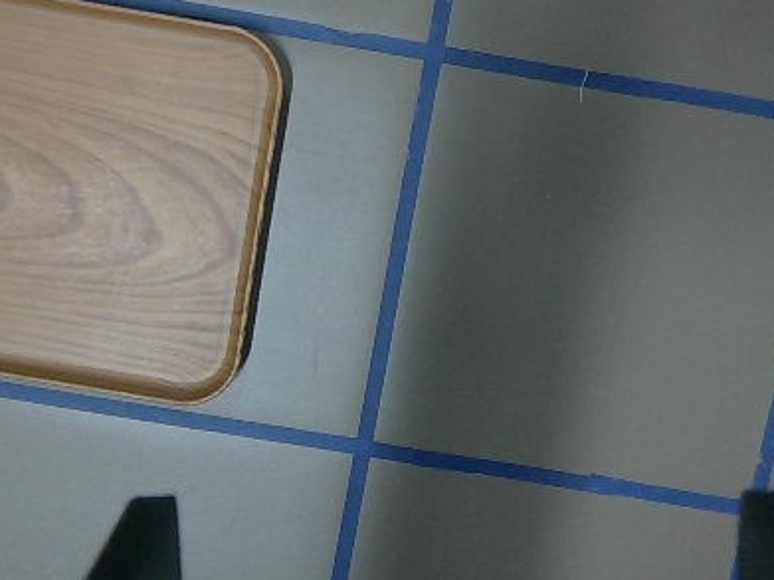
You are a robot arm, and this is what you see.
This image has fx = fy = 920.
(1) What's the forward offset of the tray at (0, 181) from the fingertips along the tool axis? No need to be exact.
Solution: Approximately 375 millimeters
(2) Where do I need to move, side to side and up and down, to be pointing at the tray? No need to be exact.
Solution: Left 234 millimeters, up 20 millimeters
